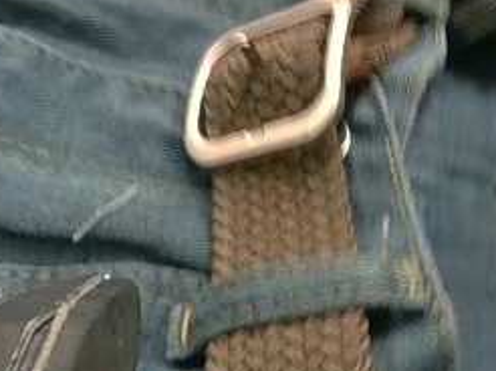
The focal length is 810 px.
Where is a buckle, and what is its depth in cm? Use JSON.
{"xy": [299, 130], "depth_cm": 18.7}
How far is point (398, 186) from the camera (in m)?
0.192
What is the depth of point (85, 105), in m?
0.217
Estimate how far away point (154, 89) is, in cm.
22.4
